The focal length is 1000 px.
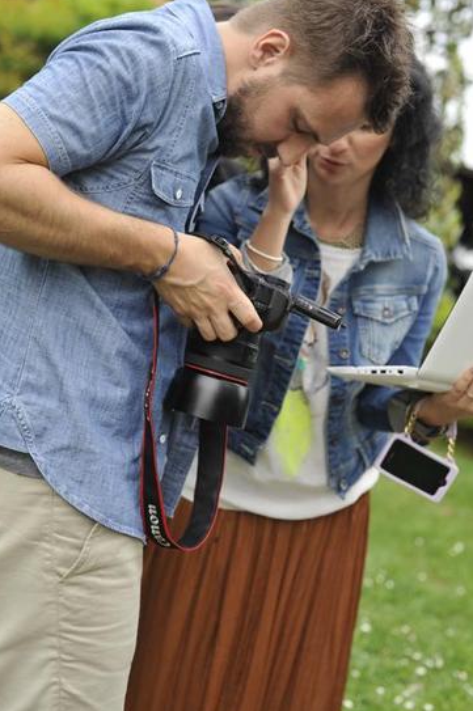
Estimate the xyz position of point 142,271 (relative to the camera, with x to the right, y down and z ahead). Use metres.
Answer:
(-0.17, -0.15, 1.81)

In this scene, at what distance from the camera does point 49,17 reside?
19.7 feet

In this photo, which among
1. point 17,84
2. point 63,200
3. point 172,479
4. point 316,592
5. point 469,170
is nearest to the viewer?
point 63,200

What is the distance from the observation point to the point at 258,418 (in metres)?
2.53

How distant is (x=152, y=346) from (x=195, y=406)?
159mm

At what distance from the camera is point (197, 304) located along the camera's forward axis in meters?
1.87

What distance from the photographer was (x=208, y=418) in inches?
79.0

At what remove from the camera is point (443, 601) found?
18.2ft

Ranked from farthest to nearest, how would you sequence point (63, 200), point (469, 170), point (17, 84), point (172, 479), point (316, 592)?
point (469, 170)
point (17, 84)
point (316, 592)
point (172, 479)
point (63, 200)

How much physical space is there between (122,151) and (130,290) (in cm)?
26

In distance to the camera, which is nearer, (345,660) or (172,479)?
(172,479)

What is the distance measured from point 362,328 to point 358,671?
2252mm

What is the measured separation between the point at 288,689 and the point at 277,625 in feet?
0.62

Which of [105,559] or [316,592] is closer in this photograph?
[105,559]

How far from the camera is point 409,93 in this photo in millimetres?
2134

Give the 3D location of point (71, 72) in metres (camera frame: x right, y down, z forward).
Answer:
(-0.27, -0.47, 1.66)

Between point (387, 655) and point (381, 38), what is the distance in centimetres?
341

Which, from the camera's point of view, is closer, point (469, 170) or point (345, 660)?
point (345, 660)

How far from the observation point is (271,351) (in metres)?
2.55

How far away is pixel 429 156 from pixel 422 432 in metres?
0.75

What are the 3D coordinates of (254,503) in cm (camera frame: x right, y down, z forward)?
(5, 38, 259)

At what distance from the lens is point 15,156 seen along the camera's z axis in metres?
1.63

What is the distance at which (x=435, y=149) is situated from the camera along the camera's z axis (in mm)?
2770
